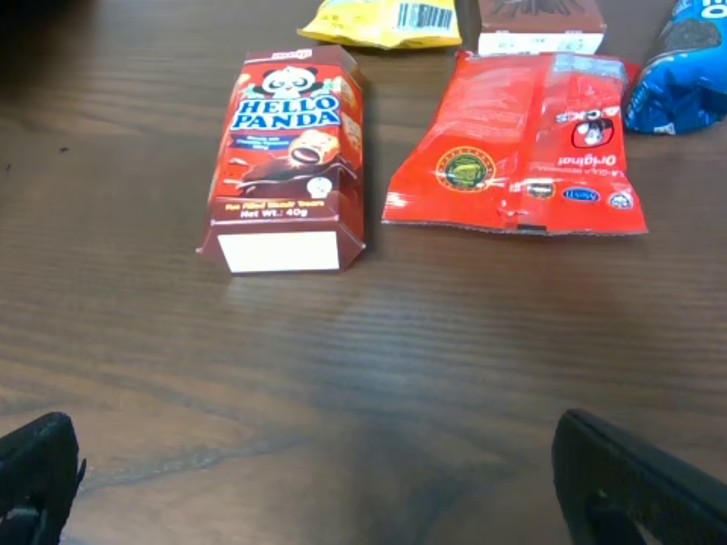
> If the robot was trying to centre the blue Oreo pack, did its aim overshoot to the left? Format: JSON
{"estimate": "yes"}
> Which image half, right or left, should the arm drop a lid in so it is on the other side from the blue Oreo pack? Format: JSON
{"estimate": "left"}
